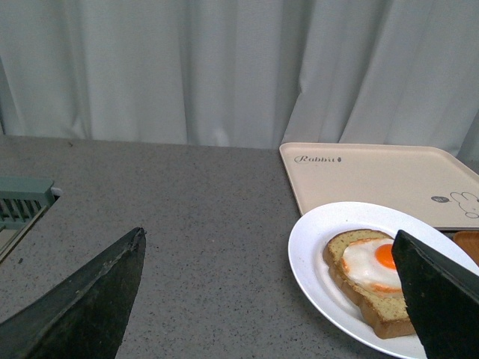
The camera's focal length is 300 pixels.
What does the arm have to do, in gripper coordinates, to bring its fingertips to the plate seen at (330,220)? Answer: Move 12.0 cm to the right, 19.0 cm down and 26.3 cm forward.
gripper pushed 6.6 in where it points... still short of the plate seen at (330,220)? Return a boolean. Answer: true
